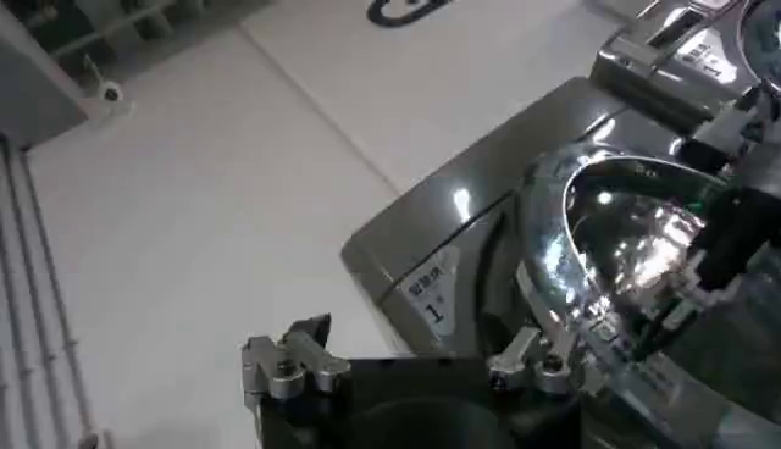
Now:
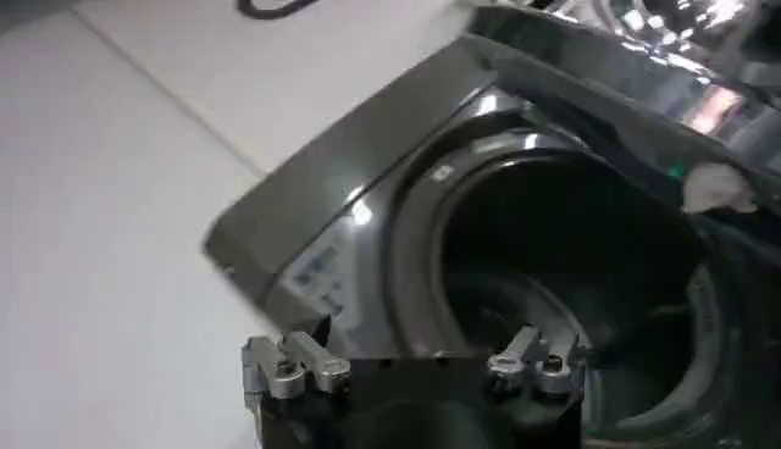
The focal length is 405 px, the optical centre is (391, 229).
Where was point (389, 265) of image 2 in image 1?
[484, 287]
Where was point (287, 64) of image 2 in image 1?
[411, 70]
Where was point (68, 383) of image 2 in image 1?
[229, 333]
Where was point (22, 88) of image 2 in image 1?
[206, 94]
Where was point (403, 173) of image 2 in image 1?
[504, 209]
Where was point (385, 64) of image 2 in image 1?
[504, 69]
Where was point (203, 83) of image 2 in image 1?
[338, 89]
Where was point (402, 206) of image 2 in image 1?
[500, 238]
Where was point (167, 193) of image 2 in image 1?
[305, 187]
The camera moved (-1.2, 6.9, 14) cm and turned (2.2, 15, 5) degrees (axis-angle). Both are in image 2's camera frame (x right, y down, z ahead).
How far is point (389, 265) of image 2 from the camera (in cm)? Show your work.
Same point in image 1: (484, 287)
Lens distortion: small
Corrected for the turn = (484, 287) rotated by (-2.2, -15, -5) degrees = (382, 298)
Shift in y = 298 - 265 = 33 px
Pixels from centre = 298 - 229 = 69 px
Depth = (focal length × move down - pixels from centre × move ahead) / shift = (405 × 6.9 - 69 × 14) / 33 = (2794.5 - 966) / 33 = 1828.5 / 33 = 55.4 cm
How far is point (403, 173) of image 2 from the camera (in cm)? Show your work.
Same point in image 1: (504, 209)
Lens distortion: small
Corrected for the turn = (504, 209) rotated by (-2.2, -15, -5) degrees = (394, 220)
Shift in y = 220 - 173 = 47 px
Pixels from centre = 220 - 229 = -9 px
Depth = (focal length × move down - pixels from centre × move ahead) / shift = (405 × 6.9 - (-9) × 14) / 47 = (2794.5 - (-126)) / 47 = 2920.5 / 47 = 62.1 cm
